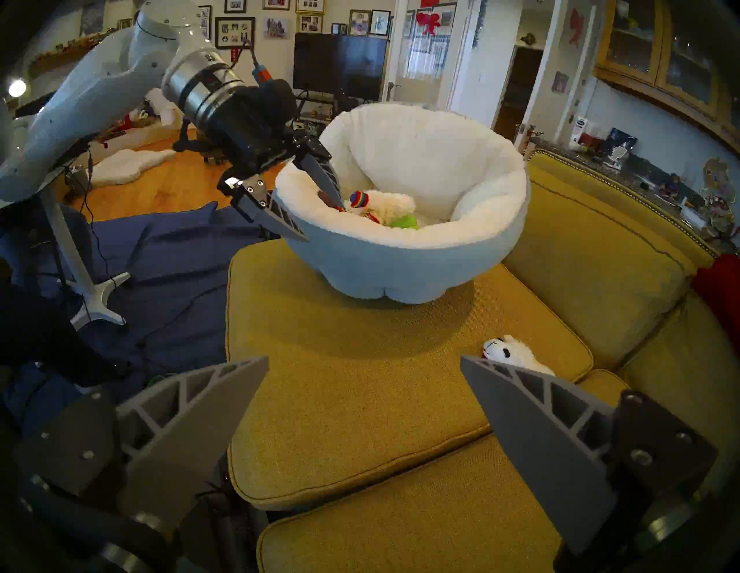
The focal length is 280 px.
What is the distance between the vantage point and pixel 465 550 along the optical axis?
0.26 metres

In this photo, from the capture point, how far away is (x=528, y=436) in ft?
0.23

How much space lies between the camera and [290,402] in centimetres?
39.3

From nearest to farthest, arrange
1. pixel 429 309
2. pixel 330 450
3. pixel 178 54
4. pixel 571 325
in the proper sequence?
1. pixel 178 54
2. pixel 330 450
3. pixel 429 309
4. pixel 571 325

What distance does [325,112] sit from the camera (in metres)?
4.16

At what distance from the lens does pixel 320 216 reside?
42.2 cm

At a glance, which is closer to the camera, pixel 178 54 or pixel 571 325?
pixel 178 54

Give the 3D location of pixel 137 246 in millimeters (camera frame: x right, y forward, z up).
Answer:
(-1451, 1621, 239)

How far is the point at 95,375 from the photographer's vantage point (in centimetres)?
83.3

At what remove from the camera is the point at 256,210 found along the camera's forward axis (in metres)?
0.28

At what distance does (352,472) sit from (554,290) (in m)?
0.59

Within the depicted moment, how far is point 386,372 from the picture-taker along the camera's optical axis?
0.44 metres

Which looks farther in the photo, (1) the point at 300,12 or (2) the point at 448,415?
(1) the point at 300,12

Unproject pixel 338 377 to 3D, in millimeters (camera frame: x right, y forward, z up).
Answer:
(-40, 423, -143)

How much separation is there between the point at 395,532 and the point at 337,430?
144 mm

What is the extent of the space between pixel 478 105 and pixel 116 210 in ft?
12.86

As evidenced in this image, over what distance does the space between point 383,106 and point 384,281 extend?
391 mm

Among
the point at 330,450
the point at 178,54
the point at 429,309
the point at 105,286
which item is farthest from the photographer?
the point at 105,286

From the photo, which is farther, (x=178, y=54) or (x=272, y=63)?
(x=272, y=63)

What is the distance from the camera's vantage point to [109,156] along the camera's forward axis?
9.525 ft

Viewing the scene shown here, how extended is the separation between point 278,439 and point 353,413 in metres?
0.11

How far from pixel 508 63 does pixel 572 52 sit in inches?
74.64

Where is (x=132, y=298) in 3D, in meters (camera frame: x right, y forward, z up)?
(-1.202, 1.309, -0.074)
